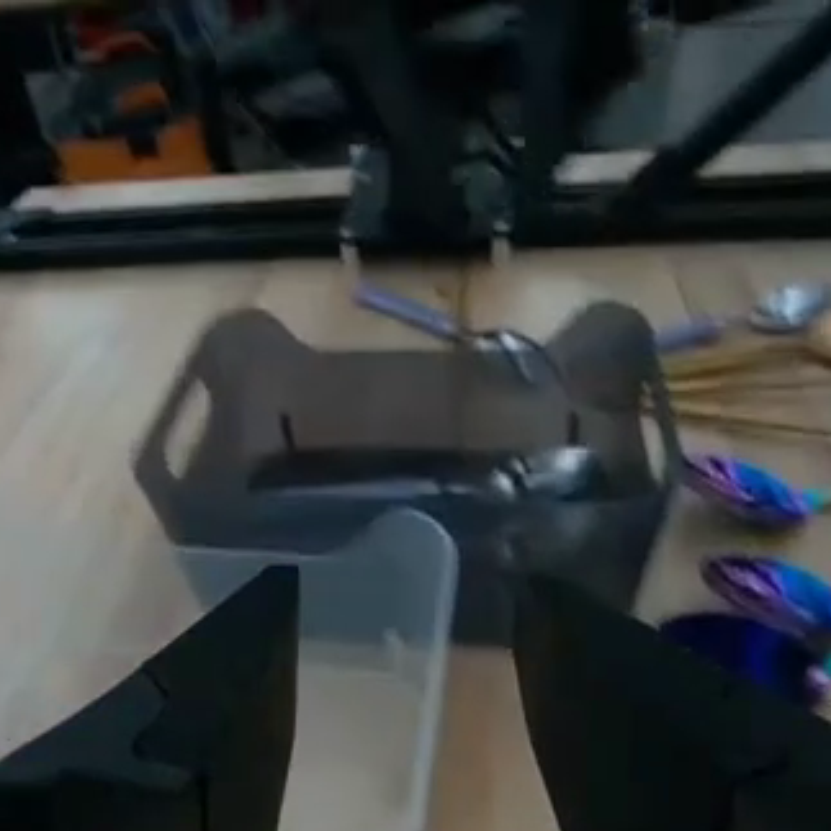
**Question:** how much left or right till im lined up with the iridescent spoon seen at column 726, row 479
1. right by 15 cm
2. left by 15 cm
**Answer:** 1

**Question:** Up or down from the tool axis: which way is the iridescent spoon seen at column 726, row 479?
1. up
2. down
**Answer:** 2

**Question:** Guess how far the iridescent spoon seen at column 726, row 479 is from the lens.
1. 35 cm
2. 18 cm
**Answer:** 1

